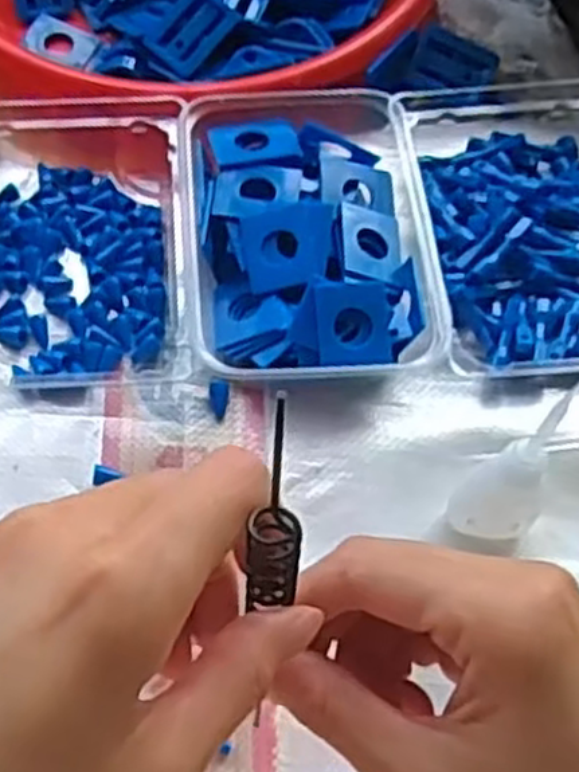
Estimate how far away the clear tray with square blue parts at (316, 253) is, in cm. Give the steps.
Endpoints: (314, 93), (314, 379)
True size ≈ 13.7 cm
Size in the image = 379 - 93 = 286 px
Focal length ≈ 970 px
Depth = focal length × true size / size in the image = 970 × 13.7 / 286 = 46.5 cm
